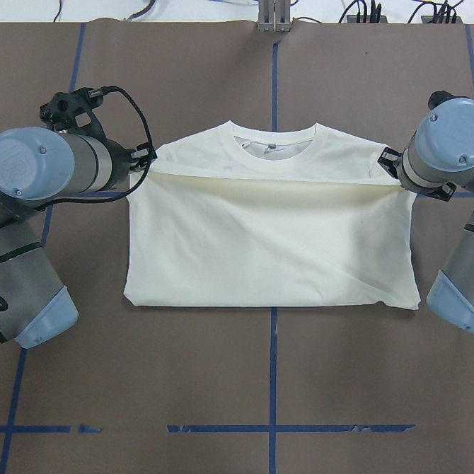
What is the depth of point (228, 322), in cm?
81.8
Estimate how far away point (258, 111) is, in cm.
96.8
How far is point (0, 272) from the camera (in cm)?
56.4
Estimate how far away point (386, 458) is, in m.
0.743
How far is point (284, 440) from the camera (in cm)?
75.2
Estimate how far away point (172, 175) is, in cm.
86.0
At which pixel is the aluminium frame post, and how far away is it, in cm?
(274, 15), 99.2 cm
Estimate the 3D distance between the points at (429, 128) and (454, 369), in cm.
42.9
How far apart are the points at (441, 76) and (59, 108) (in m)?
0.720
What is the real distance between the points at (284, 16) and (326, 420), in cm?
77.5
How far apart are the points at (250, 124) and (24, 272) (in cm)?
52.1
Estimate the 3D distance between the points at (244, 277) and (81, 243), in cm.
29.3
